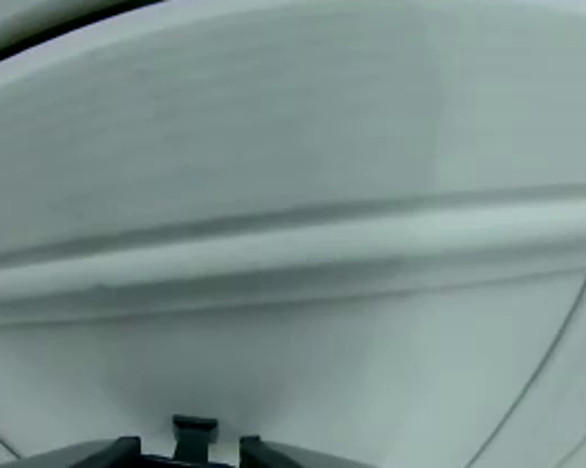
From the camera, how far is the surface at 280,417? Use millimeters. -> I'd estimate 99 millimeters.
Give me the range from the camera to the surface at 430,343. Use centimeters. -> I'd say 9.9 centimeters.
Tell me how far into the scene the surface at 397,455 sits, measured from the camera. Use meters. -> It's roughly 0.126 meters from the lens.
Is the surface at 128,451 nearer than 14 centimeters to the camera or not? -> yes
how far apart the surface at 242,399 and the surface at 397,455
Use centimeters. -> It comes to 8.4 centimeters.
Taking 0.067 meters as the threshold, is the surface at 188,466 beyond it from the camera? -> yes
